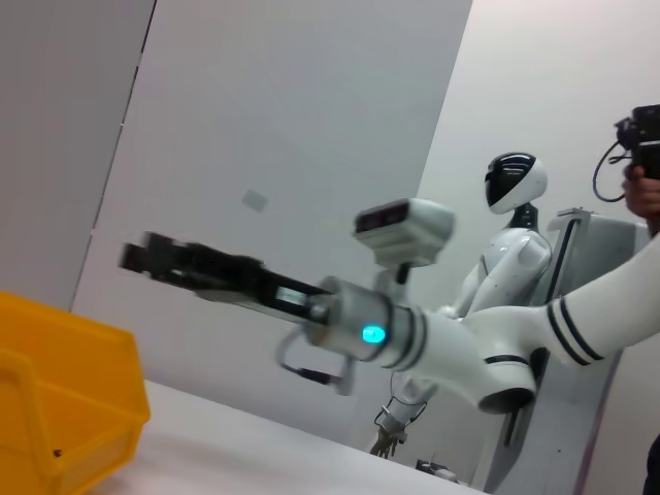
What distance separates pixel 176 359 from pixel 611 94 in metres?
2.129

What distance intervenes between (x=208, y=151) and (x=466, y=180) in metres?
1.728

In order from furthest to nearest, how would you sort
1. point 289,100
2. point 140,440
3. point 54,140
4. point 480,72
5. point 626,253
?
1. point 480,72
2. point 626,253
3. point 289,100
4. point 54,140
5. point 140,440

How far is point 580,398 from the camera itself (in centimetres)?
185.0

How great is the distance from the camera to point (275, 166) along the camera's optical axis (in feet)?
2.686

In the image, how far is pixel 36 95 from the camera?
0.650 meters

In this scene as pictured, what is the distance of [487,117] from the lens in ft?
7.806

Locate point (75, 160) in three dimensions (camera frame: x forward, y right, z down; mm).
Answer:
(761, -297, -108)

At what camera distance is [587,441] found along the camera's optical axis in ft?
6.074

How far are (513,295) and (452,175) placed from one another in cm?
72.2

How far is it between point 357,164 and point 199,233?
0.743ft

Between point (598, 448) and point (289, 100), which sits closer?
point (289, 100)

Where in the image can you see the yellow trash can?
[62,403]

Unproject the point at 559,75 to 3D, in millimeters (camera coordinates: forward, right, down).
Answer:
(2369, 881, -654)

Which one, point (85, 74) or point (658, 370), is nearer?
point (85, 74)

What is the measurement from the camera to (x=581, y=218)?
1849 mm

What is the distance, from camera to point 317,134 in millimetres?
813

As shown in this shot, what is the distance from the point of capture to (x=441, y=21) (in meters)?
0.801
